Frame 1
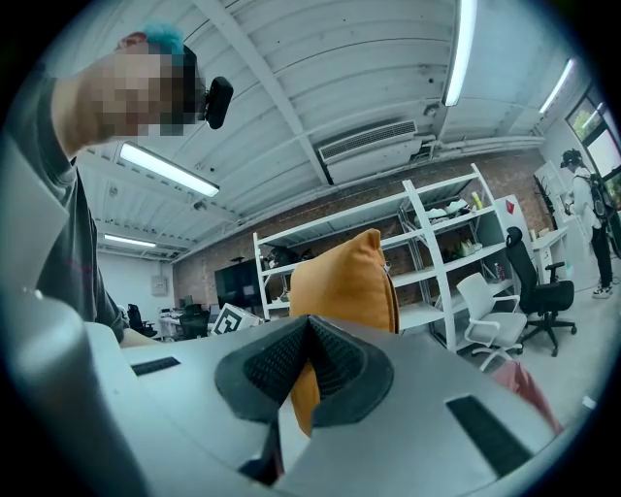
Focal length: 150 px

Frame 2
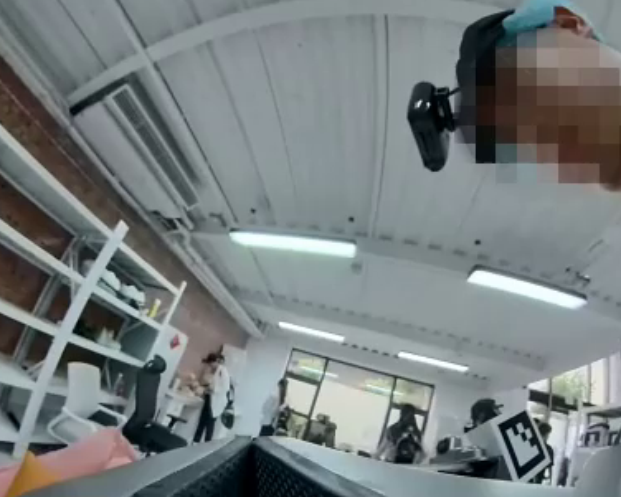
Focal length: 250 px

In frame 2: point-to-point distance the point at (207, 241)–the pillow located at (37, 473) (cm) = 336
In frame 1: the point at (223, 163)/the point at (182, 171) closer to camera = point at (182, 171)
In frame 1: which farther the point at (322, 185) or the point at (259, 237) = point at (259, 237)
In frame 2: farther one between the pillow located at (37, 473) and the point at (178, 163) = point at (178, 163)
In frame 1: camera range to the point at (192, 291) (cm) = 342
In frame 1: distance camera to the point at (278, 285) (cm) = 238
